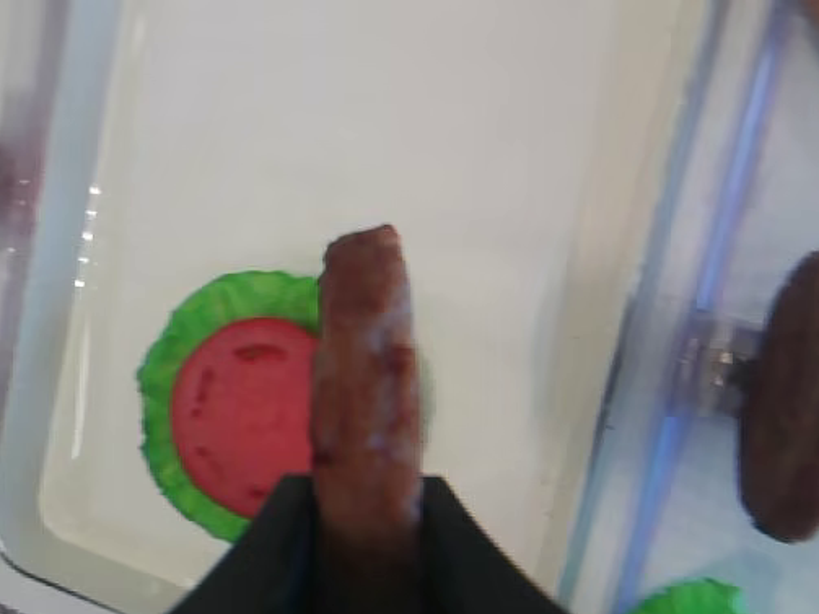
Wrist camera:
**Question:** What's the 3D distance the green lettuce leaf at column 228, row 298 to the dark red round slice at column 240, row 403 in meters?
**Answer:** My estimate is 0.044 m.

